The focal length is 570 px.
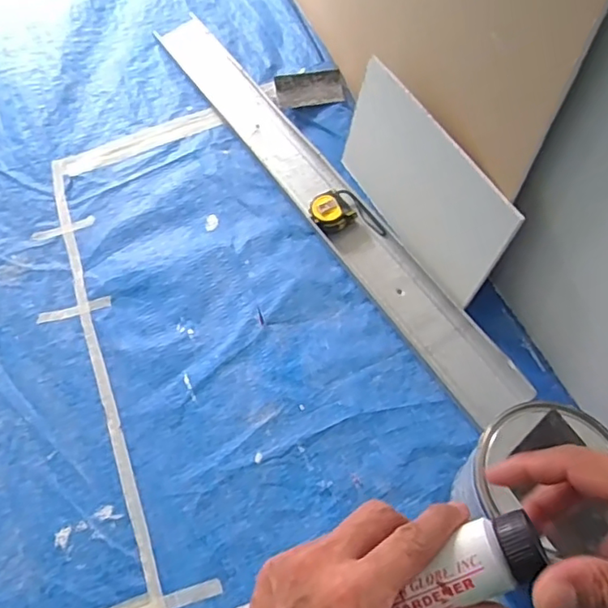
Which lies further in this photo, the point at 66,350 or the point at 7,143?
the point at 7,143

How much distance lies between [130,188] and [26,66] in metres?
0.459

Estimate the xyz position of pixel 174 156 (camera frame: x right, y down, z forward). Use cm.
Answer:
(-25.4, -29.1, 111.9)

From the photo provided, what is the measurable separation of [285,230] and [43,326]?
0.432 m

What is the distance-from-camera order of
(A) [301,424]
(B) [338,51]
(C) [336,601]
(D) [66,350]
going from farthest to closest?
1. (B) [338,51]
2. (D) [66,350]
3. (A) [301,424]
4. (C) [336,601]

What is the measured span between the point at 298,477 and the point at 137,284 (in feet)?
1.398

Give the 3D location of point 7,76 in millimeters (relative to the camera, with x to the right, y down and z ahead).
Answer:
(-652, -503, 1262)

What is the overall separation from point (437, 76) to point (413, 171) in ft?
0.544

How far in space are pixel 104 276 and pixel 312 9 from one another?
0.746 metres

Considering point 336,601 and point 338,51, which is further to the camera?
point 338,51

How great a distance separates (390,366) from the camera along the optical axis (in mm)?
870

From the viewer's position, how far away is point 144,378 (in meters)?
0.902

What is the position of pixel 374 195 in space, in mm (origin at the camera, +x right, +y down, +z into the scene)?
(126, -194, 999)

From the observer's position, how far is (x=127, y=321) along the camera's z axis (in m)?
0.954

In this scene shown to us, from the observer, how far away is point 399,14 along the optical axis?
94.3 cm

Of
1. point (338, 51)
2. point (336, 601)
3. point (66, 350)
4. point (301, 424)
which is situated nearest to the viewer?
point (336, 601)

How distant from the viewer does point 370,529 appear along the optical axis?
1.007 ft

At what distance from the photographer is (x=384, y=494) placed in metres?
0.786

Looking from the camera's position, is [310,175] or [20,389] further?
[310,175]

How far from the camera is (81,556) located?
0.793 metres

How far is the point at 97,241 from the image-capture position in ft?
3.412

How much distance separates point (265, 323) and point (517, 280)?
0.402 metres

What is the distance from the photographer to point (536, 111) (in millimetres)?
669
